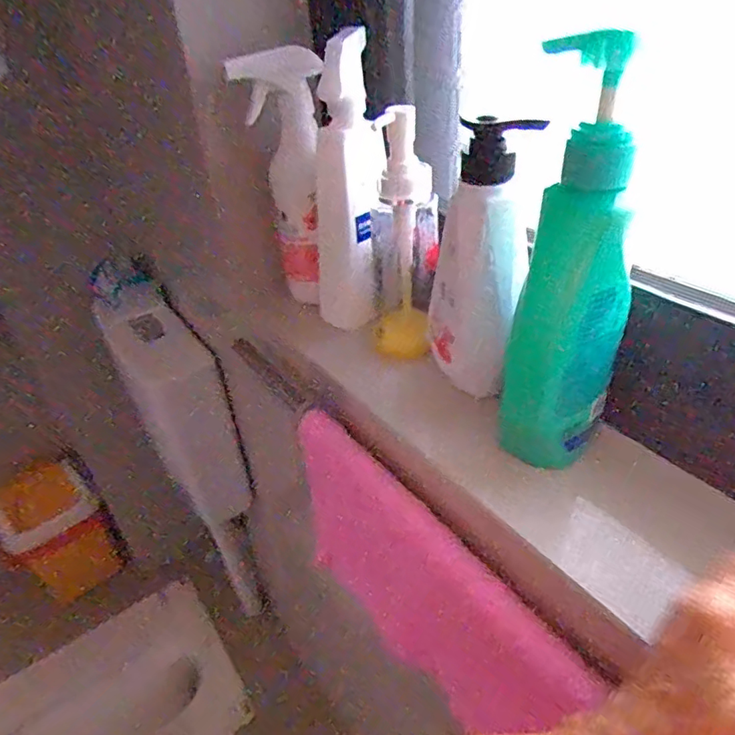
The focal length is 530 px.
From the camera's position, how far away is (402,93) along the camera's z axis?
0.495m

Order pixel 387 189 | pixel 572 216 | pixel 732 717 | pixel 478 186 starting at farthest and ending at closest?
pixel 387 189 → pixel 478 186 → pixel 572 216 → pixel 732 717

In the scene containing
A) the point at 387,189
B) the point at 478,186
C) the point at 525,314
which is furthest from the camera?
the point at 387,189

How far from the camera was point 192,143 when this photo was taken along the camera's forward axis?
397 millimetres

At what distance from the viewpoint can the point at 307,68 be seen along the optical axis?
475 mm

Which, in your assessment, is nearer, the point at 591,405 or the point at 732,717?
the point at 732,717

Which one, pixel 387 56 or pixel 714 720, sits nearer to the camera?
pixel 714 720

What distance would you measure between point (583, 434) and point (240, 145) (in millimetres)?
384

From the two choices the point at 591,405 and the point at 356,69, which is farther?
the point at 356,69

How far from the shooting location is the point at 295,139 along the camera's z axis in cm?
49.7

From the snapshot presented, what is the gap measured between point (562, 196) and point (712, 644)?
0.213m

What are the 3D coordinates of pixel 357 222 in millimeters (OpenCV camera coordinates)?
(-9, -128, 471)

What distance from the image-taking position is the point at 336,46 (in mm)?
407

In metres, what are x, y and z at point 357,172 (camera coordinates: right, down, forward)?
(-0.008, -0.166, 0.449)

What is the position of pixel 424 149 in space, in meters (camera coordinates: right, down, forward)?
(0.056, -0.212, 0.516)

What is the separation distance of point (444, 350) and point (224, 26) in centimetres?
32.8

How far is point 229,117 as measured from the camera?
0.465m

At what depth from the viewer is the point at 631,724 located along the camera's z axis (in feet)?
0.668

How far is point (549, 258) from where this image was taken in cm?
29.3

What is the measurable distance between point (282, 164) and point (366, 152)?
9.6cm

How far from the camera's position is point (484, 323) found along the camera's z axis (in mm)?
382

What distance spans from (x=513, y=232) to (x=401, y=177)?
11.0 centimetres

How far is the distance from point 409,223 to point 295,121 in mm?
158
